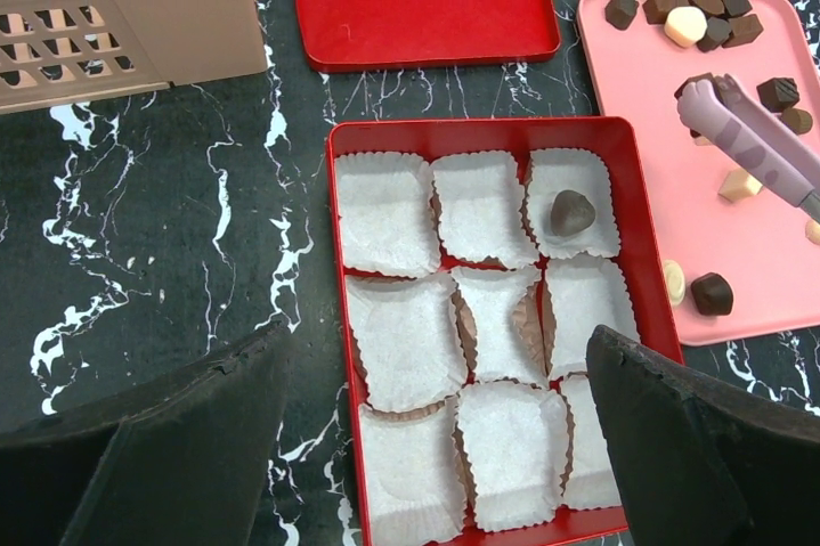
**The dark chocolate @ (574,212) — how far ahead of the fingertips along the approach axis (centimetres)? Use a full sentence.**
In the pointing direction, the distance still to close between the jaws and the dark chocolate @ (574,212) is 17.0 centimeters.

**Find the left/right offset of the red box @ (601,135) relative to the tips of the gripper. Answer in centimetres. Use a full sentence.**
The left/right displacement of the red box @ (601,135) relative to the tool tip is 11.0 centimeters to the right.

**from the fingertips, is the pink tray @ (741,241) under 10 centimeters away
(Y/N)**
N

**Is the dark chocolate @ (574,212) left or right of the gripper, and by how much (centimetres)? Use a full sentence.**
The horizontal offset in the image from the tool tip to the dark chocolate @ (574,212) is 9.1 centimeters to the right.

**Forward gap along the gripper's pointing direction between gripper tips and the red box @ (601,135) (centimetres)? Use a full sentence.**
Projected onto the approach axis, the distance from the fingertips to the red box @ (601,135) comes to 21.2 centimeters.

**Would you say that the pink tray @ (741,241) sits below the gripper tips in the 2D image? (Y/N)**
N.

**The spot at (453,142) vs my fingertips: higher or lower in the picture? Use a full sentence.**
In the picture, the spot at (453,142) appears higher than the fingertips.

